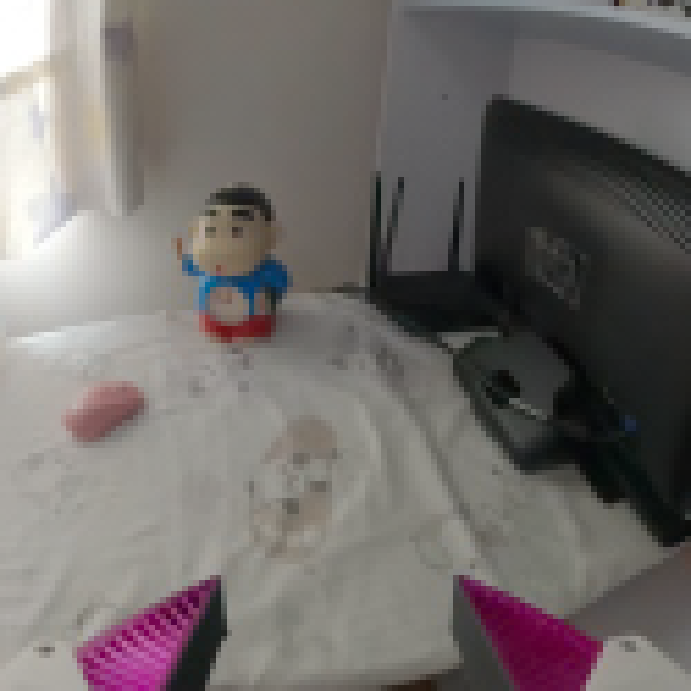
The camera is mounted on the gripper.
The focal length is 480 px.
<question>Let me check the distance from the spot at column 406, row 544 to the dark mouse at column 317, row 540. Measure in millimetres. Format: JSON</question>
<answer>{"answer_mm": null}</answer>
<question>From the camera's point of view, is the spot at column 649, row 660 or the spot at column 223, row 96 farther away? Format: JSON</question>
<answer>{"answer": "spot at column 223, row 96"}</answer>
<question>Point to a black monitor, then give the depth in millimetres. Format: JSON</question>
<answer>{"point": [638, 284], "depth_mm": 403}</answer>
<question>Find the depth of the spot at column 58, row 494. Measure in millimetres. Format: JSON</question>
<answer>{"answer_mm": 454}</answer>
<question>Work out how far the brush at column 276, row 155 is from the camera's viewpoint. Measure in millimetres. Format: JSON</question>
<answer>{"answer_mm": null}</answer>
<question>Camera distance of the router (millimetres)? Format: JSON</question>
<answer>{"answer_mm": 806}</answer>
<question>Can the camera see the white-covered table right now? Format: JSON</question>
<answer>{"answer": true}</answer>
